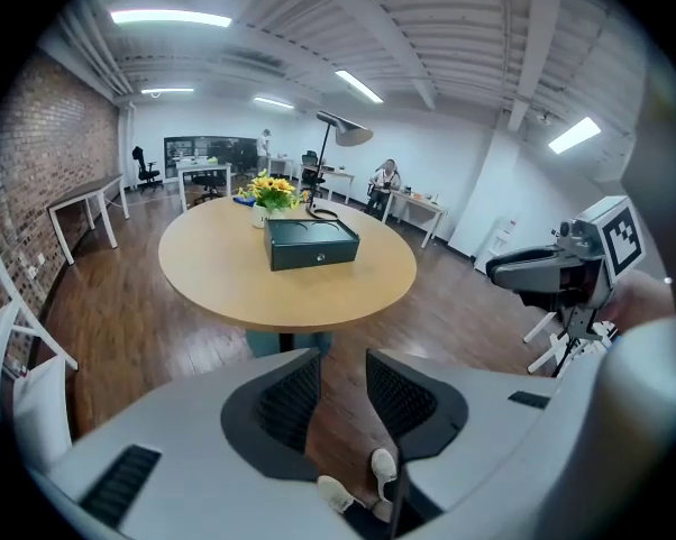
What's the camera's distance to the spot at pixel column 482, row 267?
about 243.3 cm
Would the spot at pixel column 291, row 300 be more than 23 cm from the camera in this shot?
yes
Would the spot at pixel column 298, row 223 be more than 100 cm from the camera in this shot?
no
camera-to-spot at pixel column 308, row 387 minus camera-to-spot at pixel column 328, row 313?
about -29.0 cm
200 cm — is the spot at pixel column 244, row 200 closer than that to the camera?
yes
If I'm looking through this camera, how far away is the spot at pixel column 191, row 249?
about 42.4 cm
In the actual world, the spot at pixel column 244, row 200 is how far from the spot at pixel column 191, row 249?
about 48.5 cm
